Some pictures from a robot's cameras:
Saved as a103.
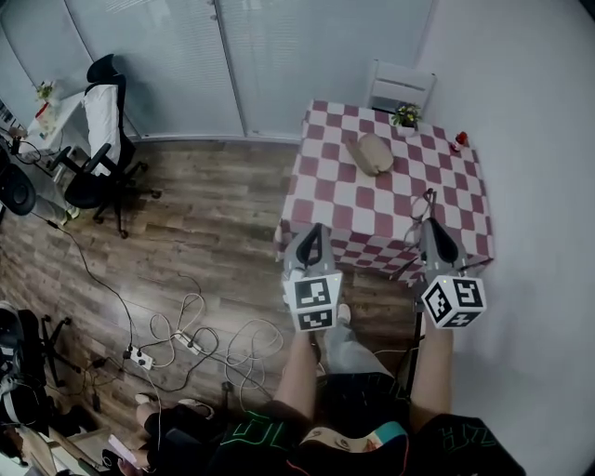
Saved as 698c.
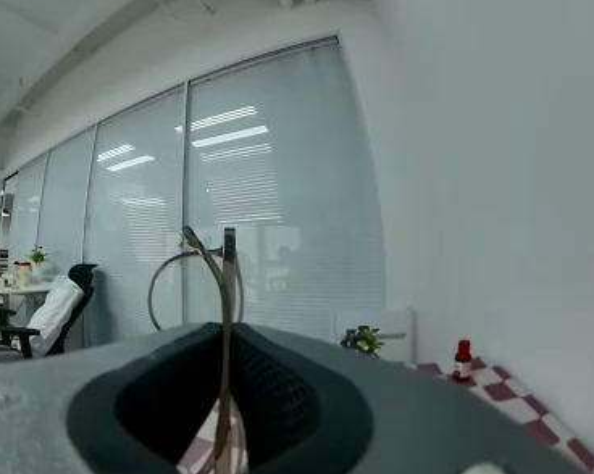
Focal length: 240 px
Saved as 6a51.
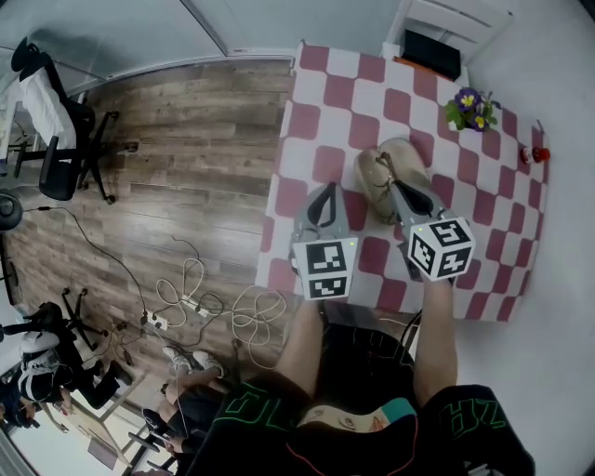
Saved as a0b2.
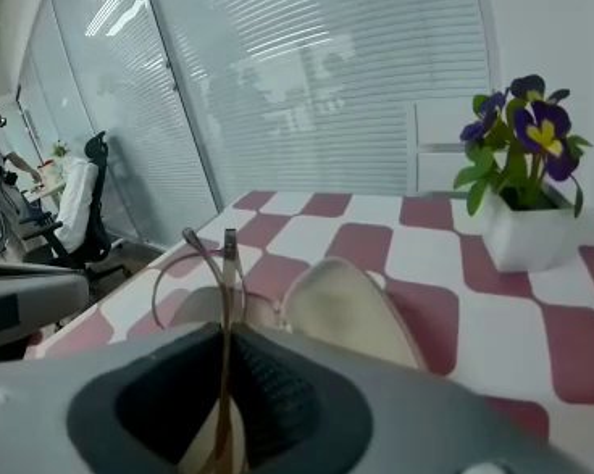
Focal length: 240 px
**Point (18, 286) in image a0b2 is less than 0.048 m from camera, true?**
No.

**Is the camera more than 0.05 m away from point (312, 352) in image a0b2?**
Yes.

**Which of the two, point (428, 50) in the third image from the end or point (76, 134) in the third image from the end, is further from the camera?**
It would be point (76, 134) in the third image from the end.

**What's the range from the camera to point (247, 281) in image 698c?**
That's 1.26 m.

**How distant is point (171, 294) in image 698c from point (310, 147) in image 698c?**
My estimate is 1.16 m.

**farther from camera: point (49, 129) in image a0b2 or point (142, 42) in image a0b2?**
point (49, 129) in image a0b2

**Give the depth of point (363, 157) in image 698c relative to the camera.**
1.17 m from the camera.

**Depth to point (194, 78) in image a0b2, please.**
Roughly 0.78 m.

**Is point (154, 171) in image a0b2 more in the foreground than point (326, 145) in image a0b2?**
No.

